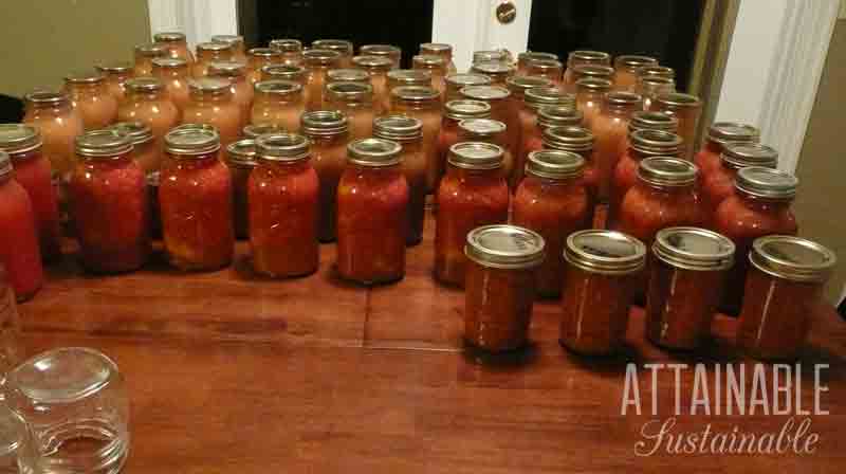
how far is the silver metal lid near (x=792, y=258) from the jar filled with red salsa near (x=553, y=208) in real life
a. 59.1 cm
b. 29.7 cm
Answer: b.
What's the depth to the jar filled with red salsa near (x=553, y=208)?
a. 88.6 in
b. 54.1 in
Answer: b.
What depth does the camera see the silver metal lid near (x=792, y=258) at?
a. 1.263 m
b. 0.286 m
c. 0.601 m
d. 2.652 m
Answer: a.
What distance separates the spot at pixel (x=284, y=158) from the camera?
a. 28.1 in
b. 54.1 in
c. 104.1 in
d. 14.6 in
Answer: b.
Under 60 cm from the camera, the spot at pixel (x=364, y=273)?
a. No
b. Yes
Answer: a.
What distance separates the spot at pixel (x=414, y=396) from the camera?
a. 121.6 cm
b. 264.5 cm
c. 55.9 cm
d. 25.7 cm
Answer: a.
